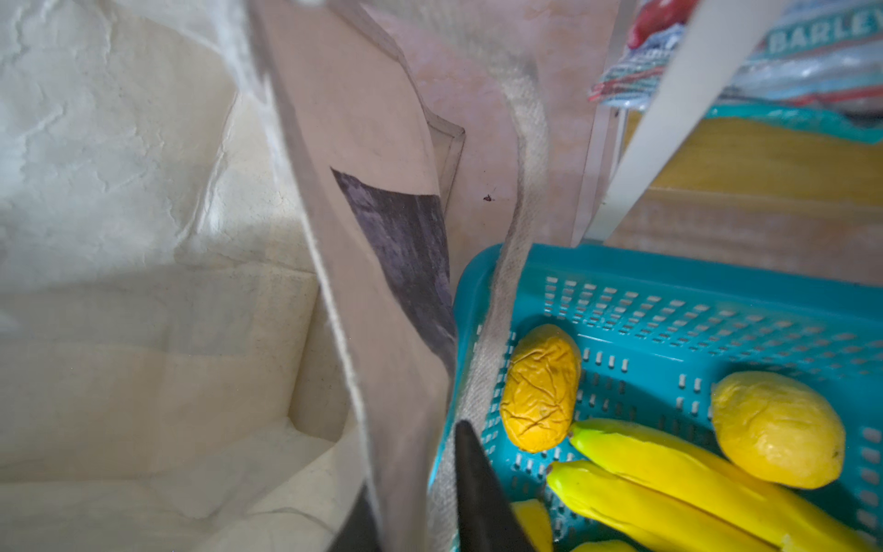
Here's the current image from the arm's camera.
Q: Robot self-check: advance 2 centimetres in gripper direction; still short of the round yellow fruit @ (780, 430)?
A: Yes
Q: How far must you still advance to be level with the teal basket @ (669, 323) in cm? Just the number.
A: 9.0
Q: Where does the teal basket sit, left or right, with respect to the gripper?
A: right
Q: The round yellow fruit @ (780, 430), left of the hand or right of it?
A: right
